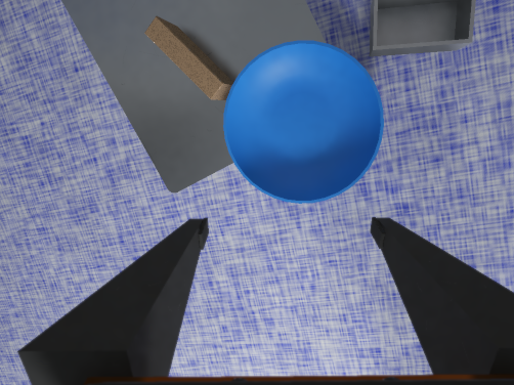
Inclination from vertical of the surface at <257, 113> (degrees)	65
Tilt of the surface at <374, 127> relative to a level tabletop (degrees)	51
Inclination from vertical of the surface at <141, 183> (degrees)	90
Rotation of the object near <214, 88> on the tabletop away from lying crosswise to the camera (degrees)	43
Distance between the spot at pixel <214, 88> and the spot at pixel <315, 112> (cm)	11
